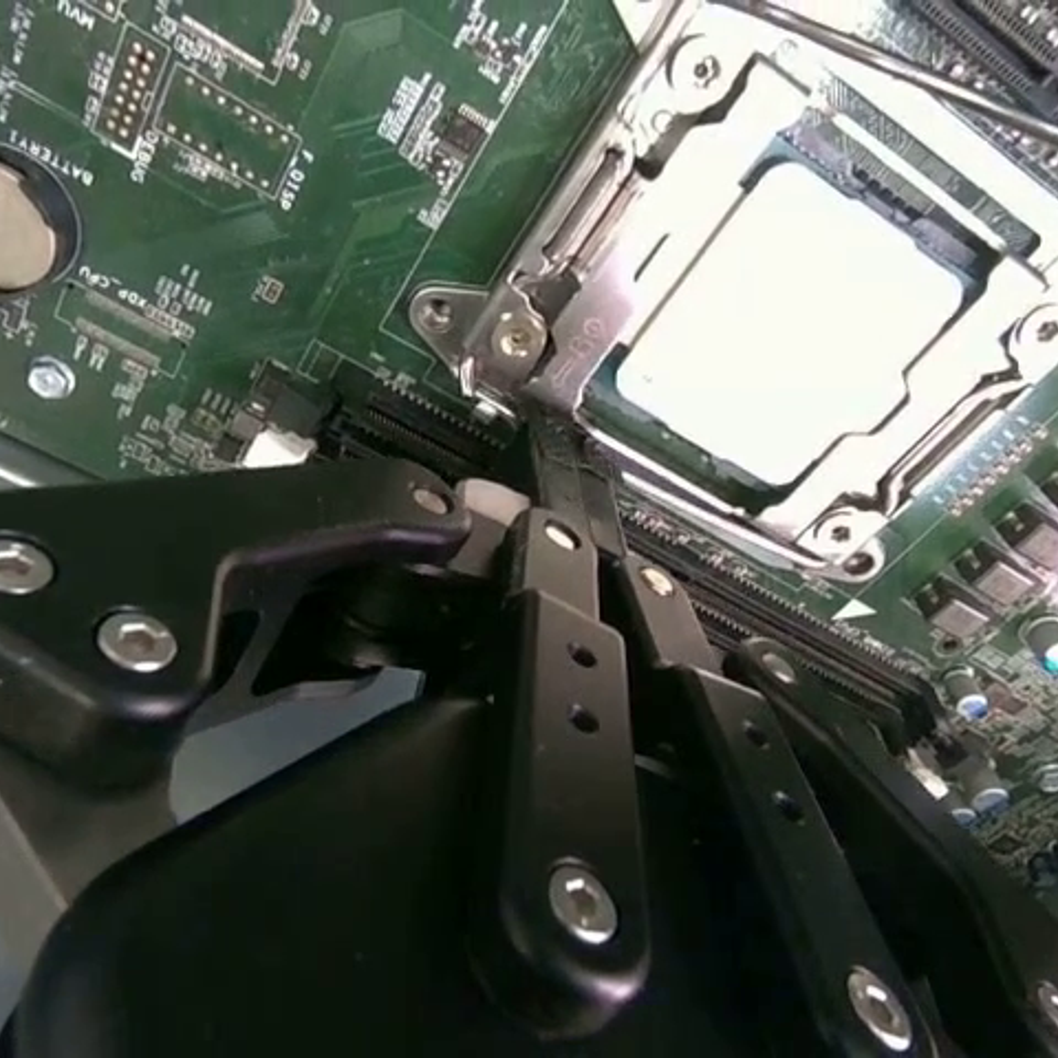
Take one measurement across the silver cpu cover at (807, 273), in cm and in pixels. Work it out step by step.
Physical size ≈ 7.3 cm
Opposite edges: (643, 487), (938, 105)
Apparent size = √((938 − 643)² + (487 − 105)²) = 483 px
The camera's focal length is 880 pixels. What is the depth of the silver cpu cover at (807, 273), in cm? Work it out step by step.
Distance = focal length × physical size / apparent size = 880 × 7.3 / 483 = 13.3 cm
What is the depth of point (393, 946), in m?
0.061
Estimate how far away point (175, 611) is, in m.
0.075
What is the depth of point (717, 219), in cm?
12.7
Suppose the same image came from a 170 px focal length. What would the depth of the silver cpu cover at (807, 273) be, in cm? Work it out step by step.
Distance = focal length × physical size / apparent size = 170 × 7.3 / 483 = 2.6 cm
